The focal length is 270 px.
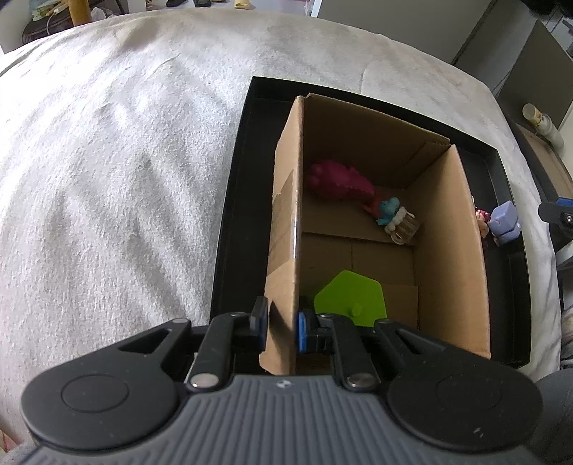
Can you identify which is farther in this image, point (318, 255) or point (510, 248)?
point (510, 248)

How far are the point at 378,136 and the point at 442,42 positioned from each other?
1.740 meters

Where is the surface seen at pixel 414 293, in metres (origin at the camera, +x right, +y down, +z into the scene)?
(0.131, 0.054, 0.239)

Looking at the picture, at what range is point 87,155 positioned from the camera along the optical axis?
0.851 feet

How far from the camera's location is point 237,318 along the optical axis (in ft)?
0.344

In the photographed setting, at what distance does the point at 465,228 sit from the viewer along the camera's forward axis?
0.185 m

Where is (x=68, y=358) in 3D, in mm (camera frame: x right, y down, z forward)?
(-218, 122, 185)

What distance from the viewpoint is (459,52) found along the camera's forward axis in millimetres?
1133

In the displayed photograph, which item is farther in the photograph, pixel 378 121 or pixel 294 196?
pixel 378 121

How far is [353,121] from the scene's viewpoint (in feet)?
0.655

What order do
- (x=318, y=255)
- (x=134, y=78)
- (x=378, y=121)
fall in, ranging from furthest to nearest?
(x=134, y=78)
(x=318, y=255)
(x=378, y=121)

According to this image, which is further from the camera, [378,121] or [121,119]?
[121,119]

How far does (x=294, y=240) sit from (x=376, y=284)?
0.079 metres

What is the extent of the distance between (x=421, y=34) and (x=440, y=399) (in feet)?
6.139

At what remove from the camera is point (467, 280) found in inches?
6.90

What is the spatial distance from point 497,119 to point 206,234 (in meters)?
0.701

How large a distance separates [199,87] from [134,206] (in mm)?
209

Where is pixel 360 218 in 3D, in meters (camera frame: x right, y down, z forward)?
(0.079, -0.021, 0.263)

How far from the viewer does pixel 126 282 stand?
8.60 inches

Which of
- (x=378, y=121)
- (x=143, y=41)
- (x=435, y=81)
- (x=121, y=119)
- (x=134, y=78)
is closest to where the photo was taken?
(x=378, y=121)

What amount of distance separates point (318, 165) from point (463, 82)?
1.973 feet

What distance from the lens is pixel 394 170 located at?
9.82 inches

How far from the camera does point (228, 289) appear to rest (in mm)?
228
